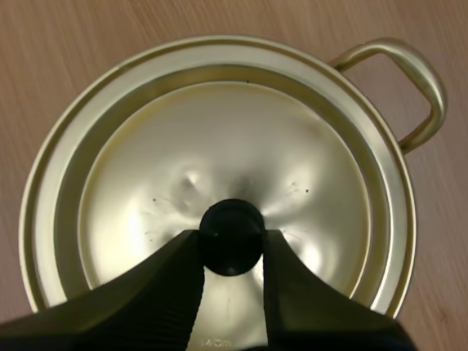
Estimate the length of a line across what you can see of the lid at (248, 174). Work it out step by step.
True span ≈ 16.3 cm
Edge pixels: (32, 171), (407, 177)
Span in pixels = √((407 − 32)² + (177 − 171)²) = 375 px
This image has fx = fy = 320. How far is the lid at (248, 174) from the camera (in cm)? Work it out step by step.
Distance from the camera = focal length × true span ÷ span in pixels = 320 × 16.3 ÷ 375 = 13.9 cm
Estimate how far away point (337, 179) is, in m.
0.148
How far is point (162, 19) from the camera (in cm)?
20.6
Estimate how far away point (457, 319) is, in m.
0.224
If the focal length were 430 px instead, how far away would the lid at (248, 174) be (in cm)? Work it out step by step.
Distance from the camera = focal length × true span ÷ span in pixels = 430 × 16.3 ÷ 375 = 18.7 cm
